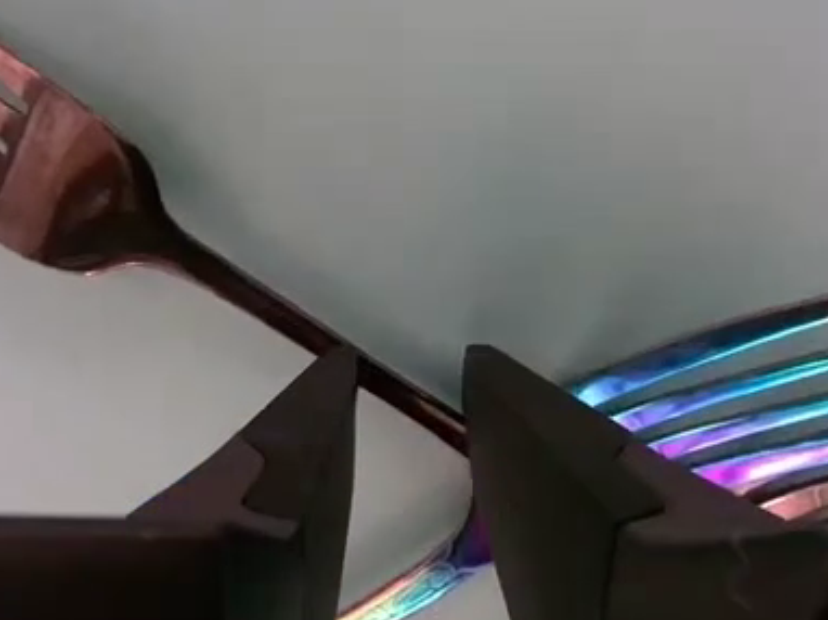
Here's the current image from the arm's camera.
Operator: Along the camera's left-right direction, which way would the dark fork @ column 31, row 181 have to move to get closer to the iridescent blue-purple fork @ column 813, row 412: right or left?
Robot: right
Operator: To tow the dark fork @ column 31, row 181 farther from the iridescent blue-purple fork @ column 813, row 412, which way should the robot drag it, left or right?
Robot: left
